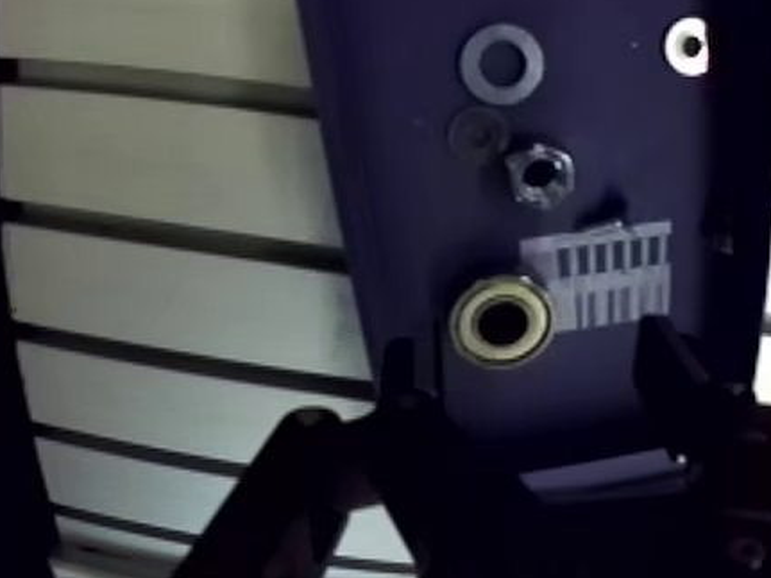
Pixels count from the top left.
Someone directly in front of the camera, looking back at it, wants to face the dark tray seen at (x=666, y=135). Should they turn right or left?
left

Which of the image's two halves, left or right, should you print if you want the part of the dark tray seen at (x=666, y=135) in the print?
right

